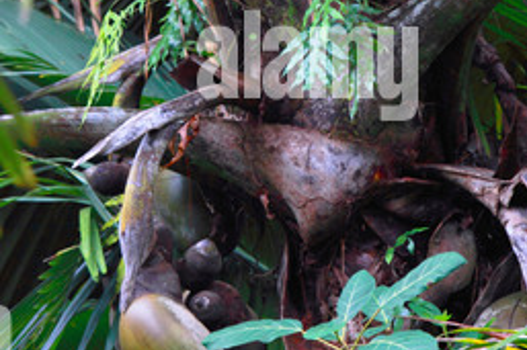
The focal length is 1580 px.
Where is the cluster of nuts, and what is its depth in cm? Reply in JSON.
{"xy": [181, 310], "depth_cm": 404.5}
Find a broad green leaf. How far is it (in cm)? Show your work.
Location: (251, 332)
Edge pixels: (204, 342), (302, 326)
Size in the image = √((302 − 204)² + (342 − 326)²) = 99 px
Actual size ≈ 24.8 cm
Distance = focal length × actual size ÷ size in the image = 1580 × 24.8 ÷ 99 = 395.8 cm
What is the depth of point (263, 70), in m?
4.631
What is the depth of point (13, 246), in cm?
602.2
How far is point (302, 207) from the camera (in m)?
4.480
